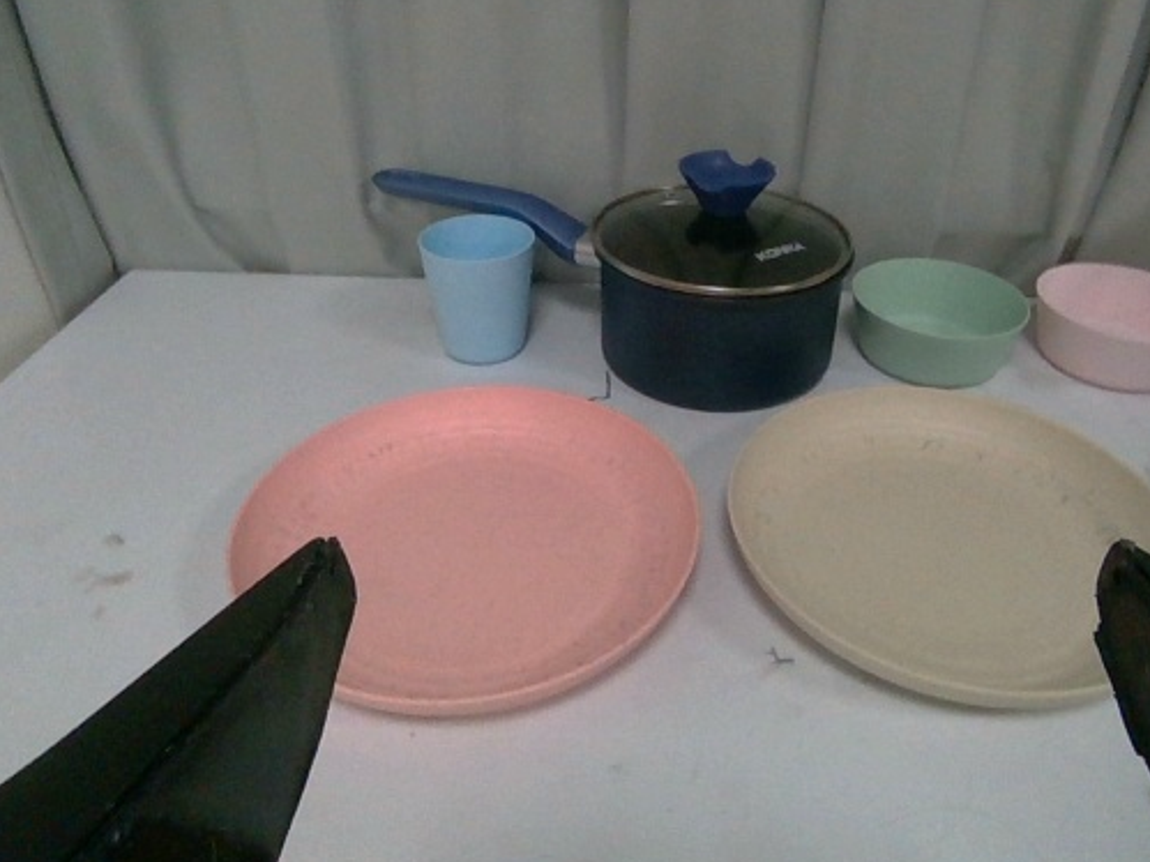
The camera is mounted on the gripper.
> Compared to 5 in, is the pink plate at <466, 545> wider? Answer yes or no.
yes
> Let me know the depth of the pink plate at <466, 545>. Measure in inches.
18.6 in
